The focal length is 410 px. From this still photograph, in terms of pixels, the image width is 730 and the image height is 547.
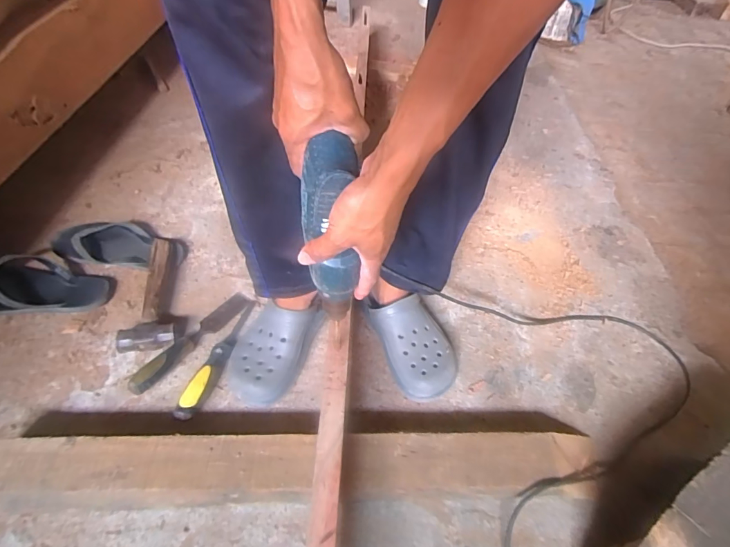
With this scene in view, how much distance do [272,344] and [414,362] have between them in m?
0.233

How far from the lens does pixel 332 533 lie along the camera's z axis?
429 mm

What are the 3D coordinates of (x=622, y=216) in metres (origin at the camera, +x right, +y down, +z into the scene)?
(0.666, -0.147, 1.023)

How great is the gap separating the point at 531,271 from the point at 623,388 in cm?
28.8

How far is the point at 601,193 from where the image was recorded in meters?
1.082

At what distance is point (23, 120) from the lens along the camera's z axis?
0.808 m

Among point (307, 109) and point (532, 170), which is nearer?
point (307, 109)

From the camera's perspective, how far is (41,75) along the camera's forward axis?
32.98 inches

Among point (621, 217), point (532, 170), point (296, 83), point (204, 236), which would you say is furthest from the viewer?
point (532, 170)

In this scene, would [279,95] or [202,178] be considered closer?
[279,95]

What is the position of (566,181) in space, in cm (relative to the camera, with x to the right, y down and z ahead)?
(55.6, -25.2, 109.8)

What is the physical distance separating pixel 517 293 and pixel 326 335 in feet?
1.335

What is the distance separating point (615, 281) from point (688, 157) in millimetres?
789

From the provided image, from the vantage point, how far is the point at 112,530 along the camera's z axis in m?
0.560

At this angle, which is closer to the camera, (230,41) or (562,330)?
(230,41)

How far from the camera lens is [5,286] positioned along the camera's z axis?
75.4 cm

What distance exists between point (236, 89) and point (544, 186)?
3.004 feet

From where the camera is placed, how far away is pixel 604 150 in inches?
50.96

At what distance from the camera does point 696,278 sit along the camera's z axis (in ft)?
3.146

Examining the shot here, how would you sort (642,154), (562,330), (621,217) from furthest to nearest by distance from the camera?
(642,154), (621,217), (562,330)

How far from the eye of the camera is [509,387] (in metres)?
0.708

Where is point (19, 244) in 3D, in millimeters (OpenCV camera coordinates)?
(-789, -67, 981)

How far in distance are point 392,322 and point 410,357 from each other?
65mm
